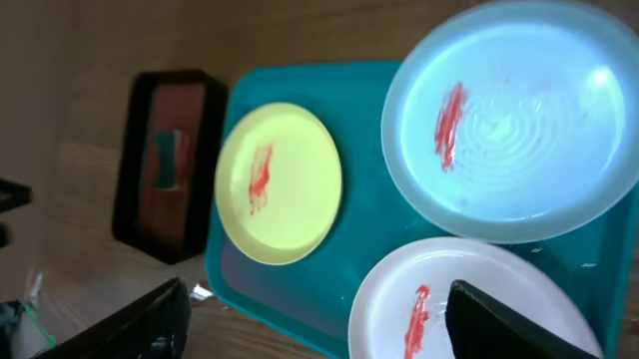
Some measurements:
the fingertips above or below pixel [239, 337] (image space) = above
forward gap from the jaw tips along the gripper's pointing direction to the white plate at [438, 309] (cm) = 14
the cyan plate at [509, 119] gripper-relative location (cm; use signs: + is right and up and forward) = (+16, +1, +19)
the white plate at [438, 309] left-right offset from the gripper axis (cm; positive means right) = +11
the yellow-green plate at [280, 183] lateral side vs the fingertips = left
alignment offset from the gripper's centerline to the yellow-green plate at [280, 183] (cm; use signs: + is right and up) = (-5, -10)
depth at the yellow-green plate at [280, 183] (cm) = 39
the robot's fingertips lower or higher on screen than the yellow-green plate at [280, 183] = lower
